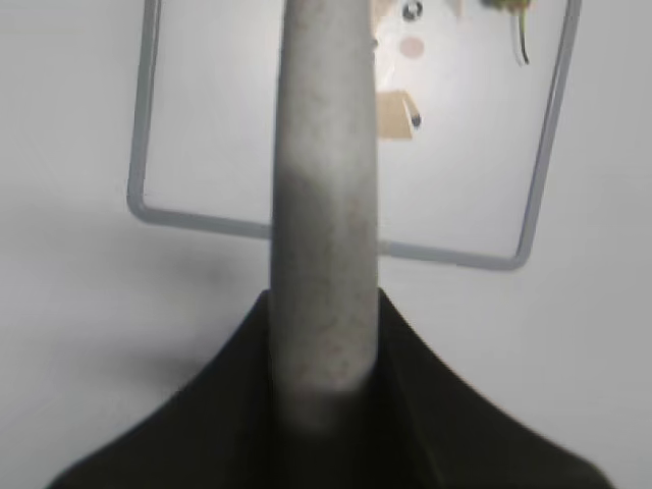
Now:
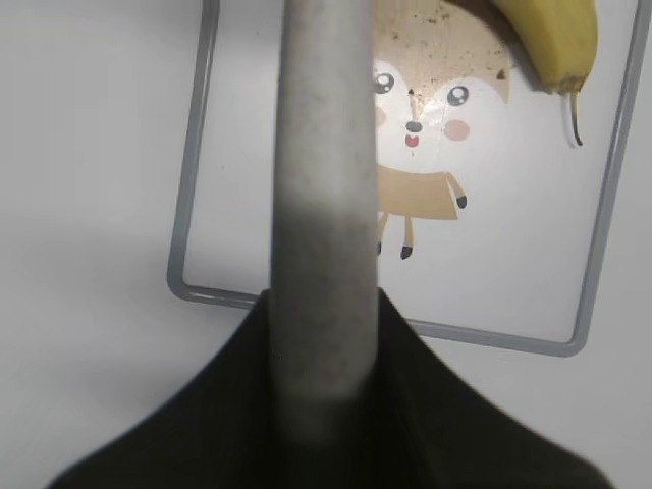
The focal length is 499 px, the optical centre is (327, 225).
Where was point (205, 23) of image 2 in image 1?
out of view
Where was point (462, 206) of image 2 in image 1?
[416, 124]
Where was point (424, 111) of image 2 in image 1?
[379, 27]
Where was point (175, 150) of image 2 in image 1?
[127, 68]
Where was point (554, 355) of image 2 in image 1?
[501, 264]
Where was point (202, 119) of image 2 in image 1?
[154, 35]
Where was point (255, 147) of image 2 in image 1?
[210, 64]
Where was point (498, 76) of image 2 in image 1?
out of view
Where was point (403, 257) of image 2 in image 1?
hidden
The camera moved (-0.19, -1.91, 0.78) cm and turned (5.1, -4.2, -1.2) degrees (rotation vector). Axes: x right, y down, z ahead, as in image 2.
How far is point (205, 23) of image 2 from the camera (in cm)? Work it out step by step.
In image 1: out of view, so can't triangulate
Depth by eye ≈ 25.1 cm
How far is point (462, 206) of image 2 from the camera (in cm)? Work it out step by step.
In image 1: (416, 124)
Lens distortion: small
Corrected for the turn = (416, 124) rotated by (-5.1, 4.2, 1.2) degrees = (454, 171)
Shift in y = 171 − 206 = -35 px
Pixels from centre = 171 − 225 = -54 px
Depth = (focal length × move down − pixels from centre × move ahead) / shift = (499 × (-1.91) − (-54) × 0.78) / (-35) = (-953.09 − (-42.12)) / (-35) = -910.97 / (-35) = 26.0 cm
